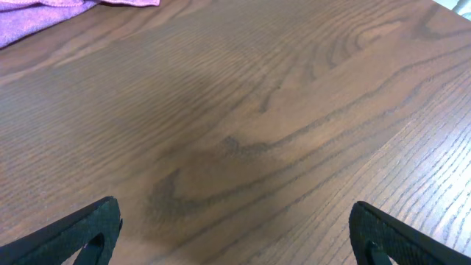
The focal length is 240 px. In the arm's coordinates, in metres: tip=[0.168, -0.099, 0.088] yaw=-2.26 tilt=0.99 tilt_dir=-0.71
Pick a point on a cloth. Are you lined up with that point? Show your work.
Cloth: pixel (28, 15)
Where the gripper would land, going straight down: (229, 247)
Error right in the image ≈ -0.233 m
Error up in the image ≈ 0.233 m
Image right, in the arm's axes = (cos(yaw), sin(yaw)) = (cos(-2.26), sin(-2.26)) = (-0.636, -0.772)
Image up, in the arm's axes = (-sin(yaw), cos(yaw)) = (0.772, -0.636)
Move = error right × image right + error up × image up = -0.233 × (-0.636, -0.772) + 0.233 × (0.772, -0.636) = (0.328, 0.032) m
Target = tip + move = (0.168, -0.099) + (0.328, 0.032) = (0.496, -0.067) m
Length of the move = √(0.328² + 0.032²) = 0.330 m
Lined up (within 0.02 m)? 0.330 ≥ 0.02, so no
